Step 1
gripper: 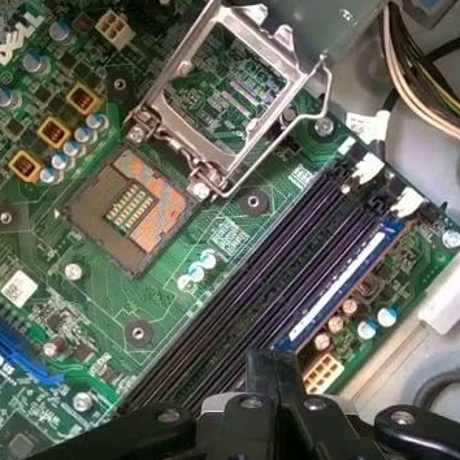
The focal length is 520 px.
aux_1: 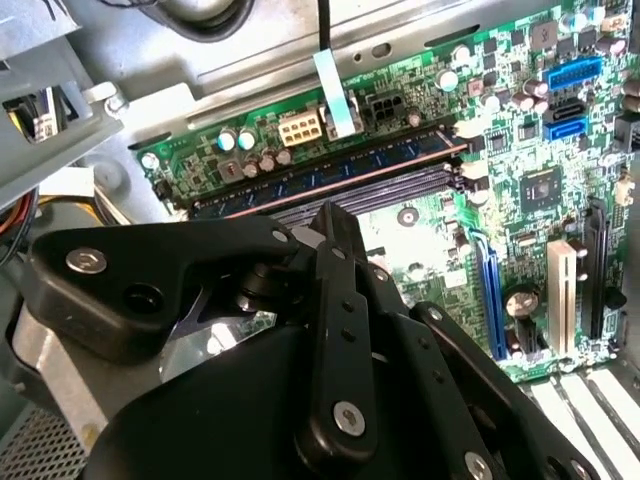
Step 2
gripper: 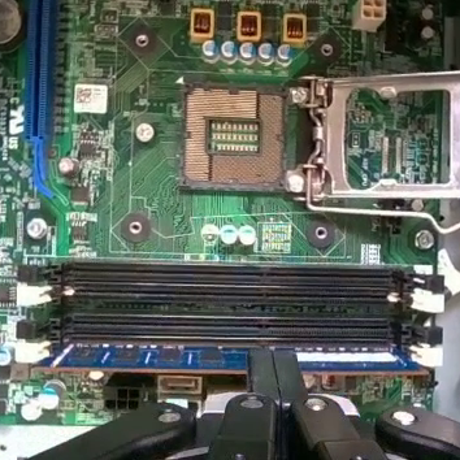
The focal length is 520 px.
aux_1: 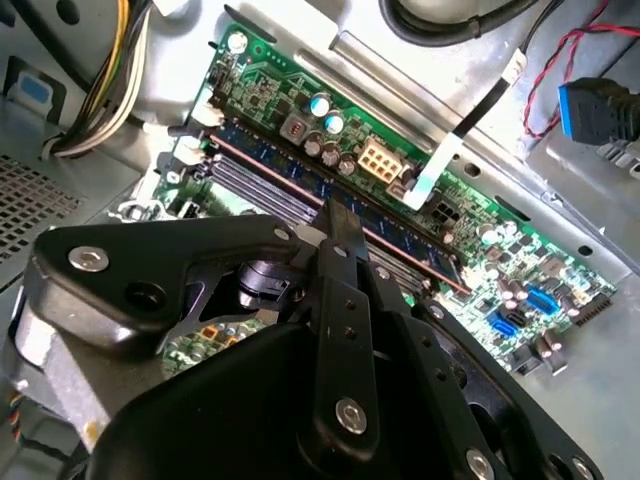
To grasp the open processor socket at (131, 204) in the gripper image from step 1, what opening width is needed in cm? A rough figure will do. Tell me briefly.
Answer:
Just about 4 cm.
